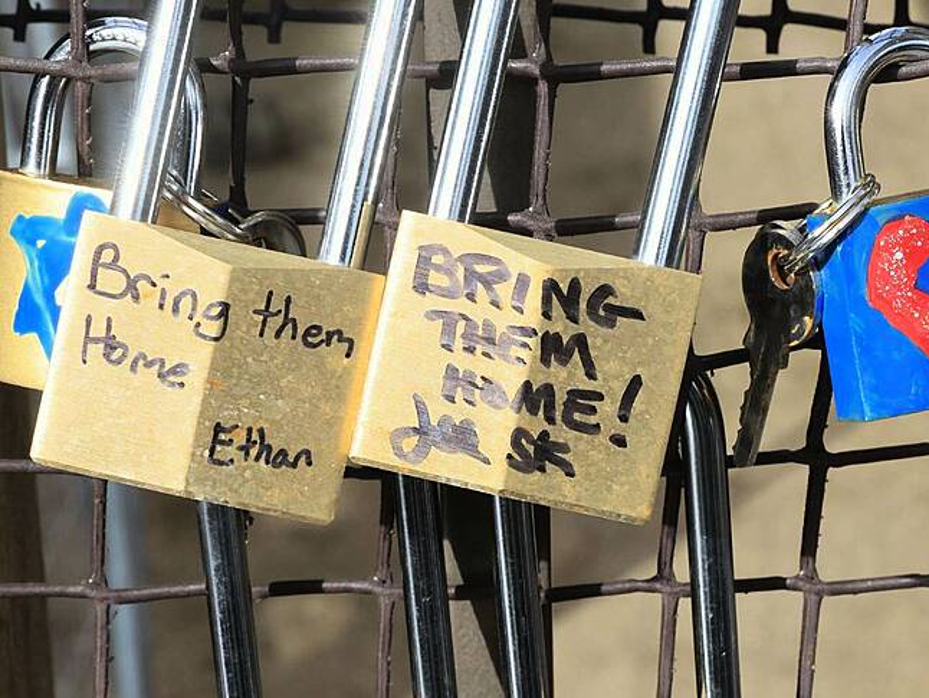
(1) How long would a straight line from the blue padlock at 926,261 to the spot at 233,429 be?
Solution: Estimated: 12.7cm.
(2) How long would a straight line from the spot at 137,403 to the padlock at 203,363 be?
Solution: Estimated: 1.3cm.
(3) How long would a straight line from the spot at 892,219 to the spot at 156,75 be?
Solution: Estimated: 13.2cm.
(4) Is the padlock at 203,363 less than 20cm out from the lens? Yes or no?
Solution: No.
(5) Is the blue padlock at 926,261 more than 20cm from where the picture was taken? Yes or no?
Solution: Yes.
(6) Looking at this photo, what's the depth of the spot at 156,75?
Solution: The spot at 156,75 sits about 33.4cm away.
